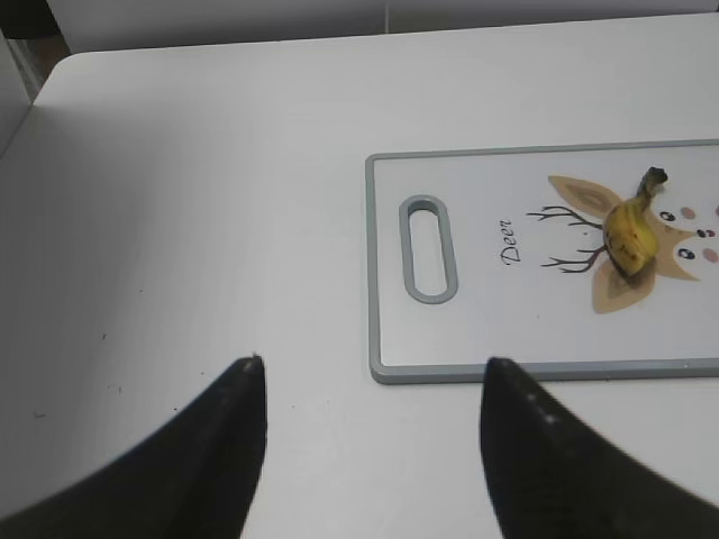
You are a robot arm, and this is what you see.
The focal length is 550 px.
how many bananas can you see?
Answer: just one
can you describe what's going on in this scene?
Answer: a cutting board with a cartoon deer printed on it lies on a white tabletop, running off the right side of the view. a small yellow banana with some brown marks rests on the deer's head. two dark, blurry gripper fingers show at the bottom.
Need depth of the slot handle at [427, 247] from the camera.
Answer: It's about 17.5 inches away.
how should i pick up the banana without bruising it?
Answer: close the grip gently around its middle and lift it slowly without squeezing.
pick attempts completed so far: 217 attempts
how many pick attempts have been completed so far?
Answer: 217 pick attempts have been completed so far.
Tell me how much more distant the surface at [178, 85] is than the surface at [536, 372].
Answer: Close to 9.3 inches.
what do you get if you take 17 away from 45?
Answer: 28
